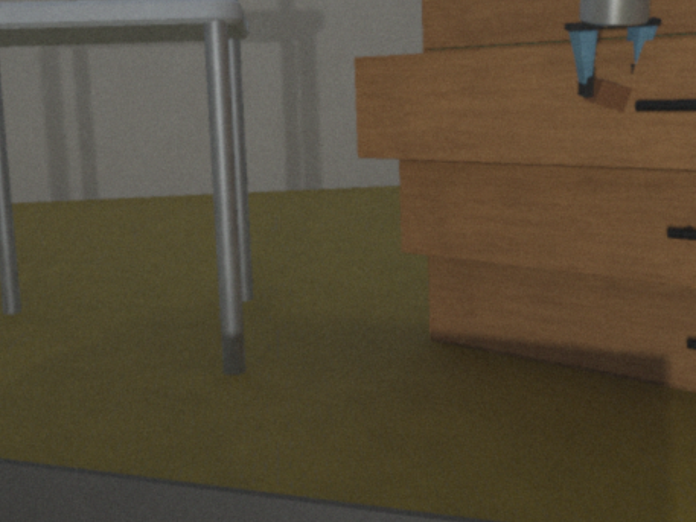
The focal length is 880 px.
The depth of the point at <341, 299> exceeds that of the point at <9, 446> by 21.8 inches.
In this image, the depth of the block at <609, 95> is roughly 32.0 inches.
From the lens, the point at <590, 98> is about 32.3 inches away.
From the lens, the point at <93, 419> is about 38.8 inches away.
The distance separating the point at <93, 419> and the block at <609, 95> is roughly 25.2 inches.
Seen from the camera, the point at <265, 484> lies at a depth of 31.9 inches.
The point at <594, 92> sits 32.1 inches from the camera.
